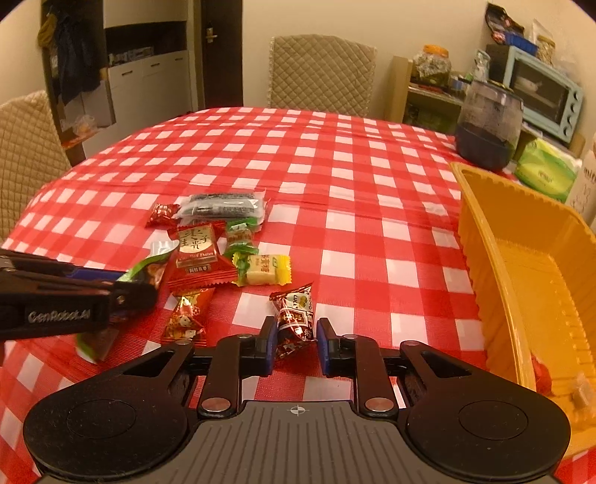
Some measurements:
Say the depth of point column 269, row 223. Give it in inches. 10.2 in
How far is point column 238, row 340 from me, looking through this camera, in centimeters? 9.1 cm
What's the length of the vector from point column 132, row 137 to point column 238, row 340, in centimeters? 54.9 cm
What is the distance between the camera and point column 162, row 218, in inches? 9.8 in
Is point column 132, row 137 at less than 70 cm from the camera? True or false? True
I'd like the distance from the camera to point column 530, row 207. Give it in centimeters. 23.1 cm
